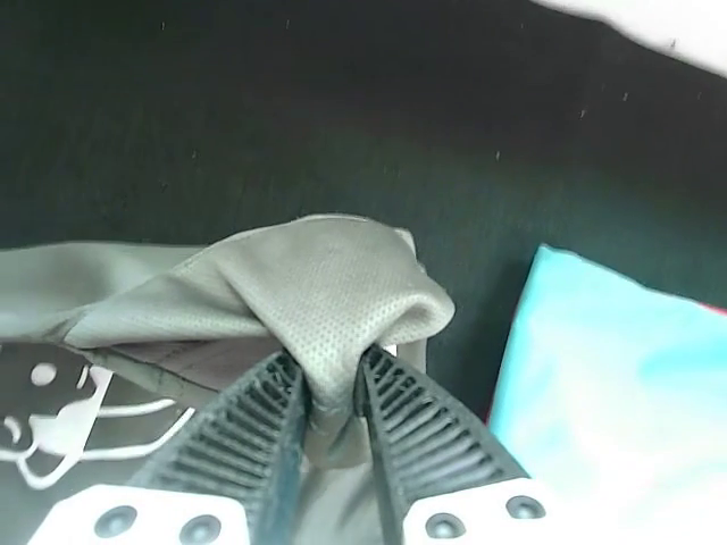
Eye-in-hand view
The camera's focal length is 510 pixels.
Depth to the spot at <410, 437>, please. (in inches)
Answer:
3.7
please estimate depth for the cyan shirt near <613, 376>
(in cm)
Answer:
26.0
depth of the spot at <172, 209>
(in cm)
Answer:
28.0
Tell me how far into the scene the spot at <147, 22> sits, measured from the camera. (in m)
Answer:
0.297
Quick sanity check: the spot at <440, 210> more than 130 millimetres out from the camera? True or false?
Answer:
True
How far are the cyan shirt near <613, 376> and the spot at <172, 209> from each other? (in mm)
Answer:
245
